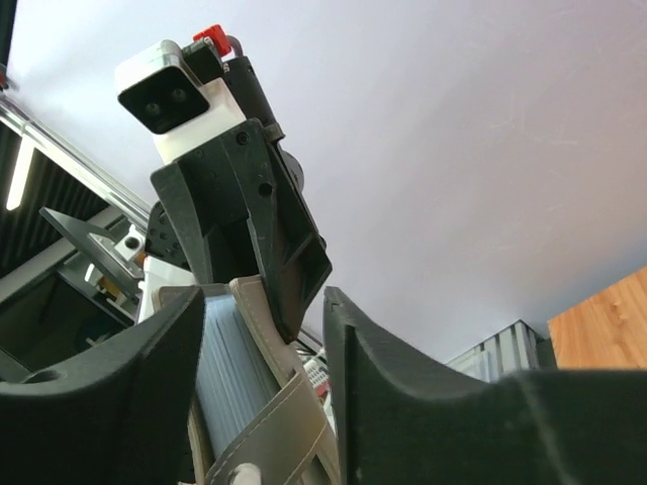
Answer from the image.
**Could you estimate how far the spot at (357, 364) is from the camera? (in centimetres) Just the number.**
8.9

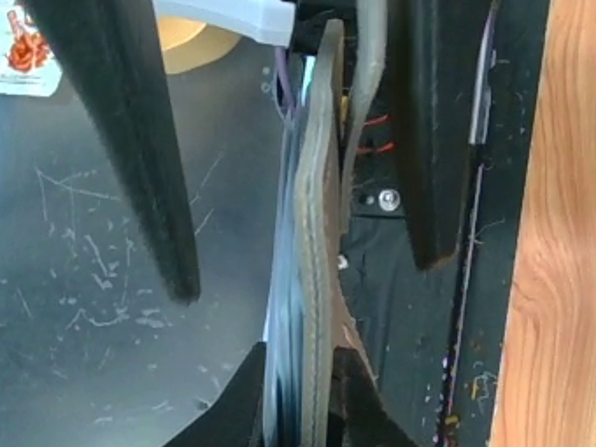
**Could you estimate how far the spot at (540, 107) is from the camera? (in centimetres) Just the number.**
43.8

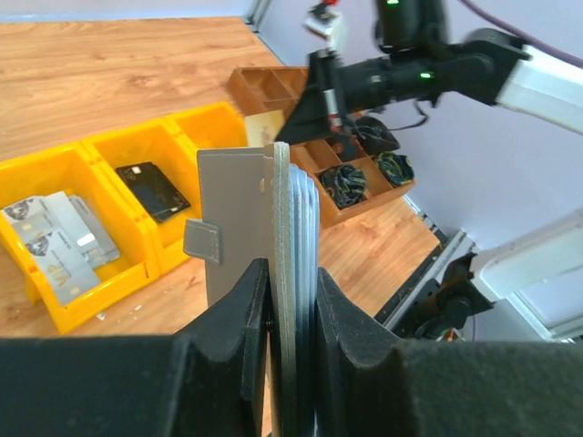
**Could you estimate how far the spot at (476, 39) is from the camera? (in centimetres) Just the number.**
39.4

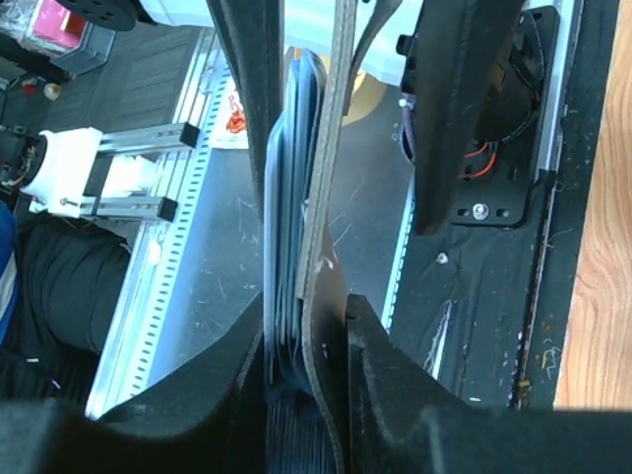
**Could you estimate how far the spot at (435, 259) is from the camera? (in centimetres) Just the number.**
48.0

